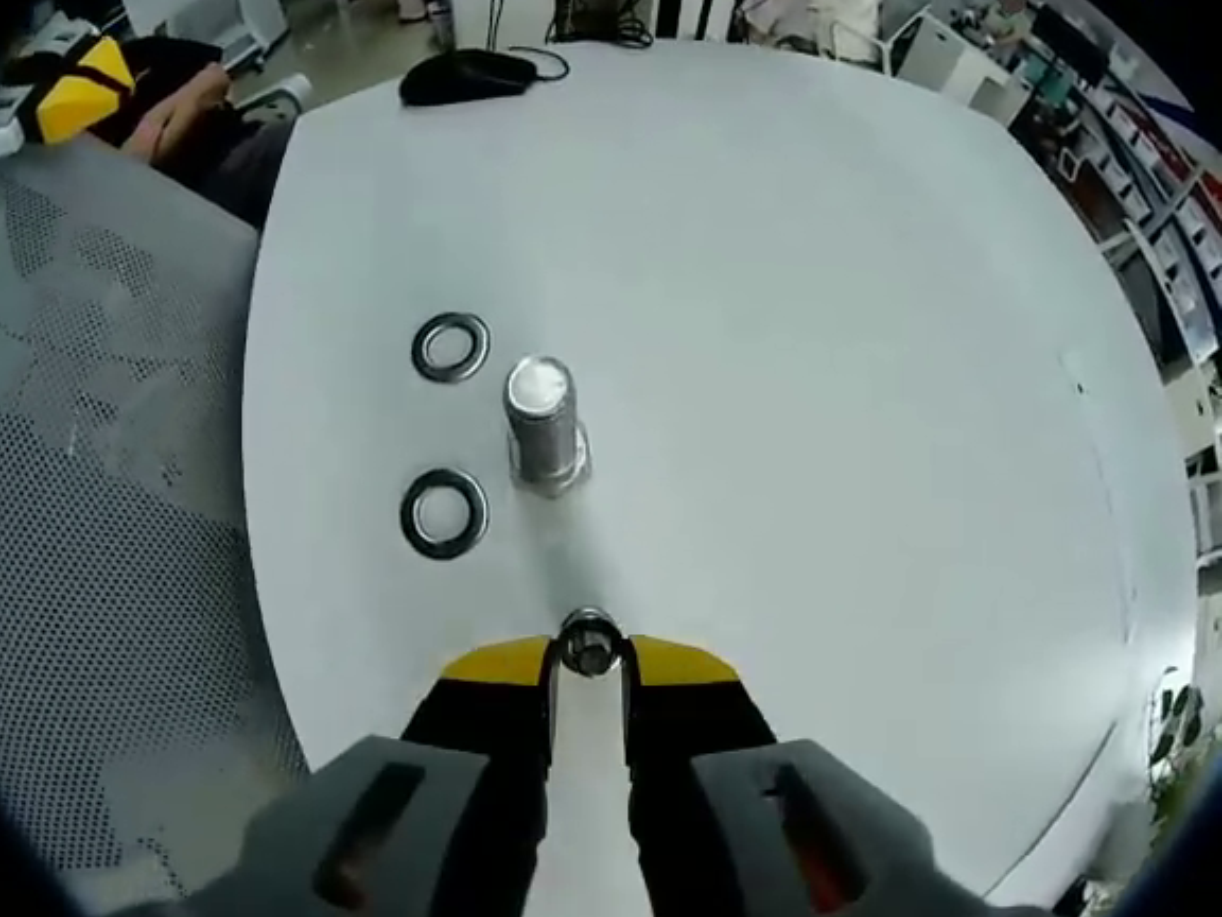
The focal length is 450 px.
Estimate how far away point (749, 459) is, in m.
0.176
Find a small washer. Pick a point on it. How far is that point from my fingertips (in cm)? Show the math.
Where the fingertips would meet: at (612, 627), depth ≈ 12.8 cm
Small washer: at (455, 480), depth ≈ 17.2 cm
Forward = object depth - fingertip depth = 17.2 - 12.8 = 4.4 cm
Right of the fingertips ≈ -5.9 cm
Down from the fingertips ≈ -4.1 cm
Total distance = sqrt(forward^2 + right^2 + down^2) = sqrt(4.4^2 + (-5.9)^2 + (-4.1)^2) = 8.4 cm
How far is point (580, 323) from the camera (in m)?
0.196
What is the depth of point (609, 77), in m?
0.282
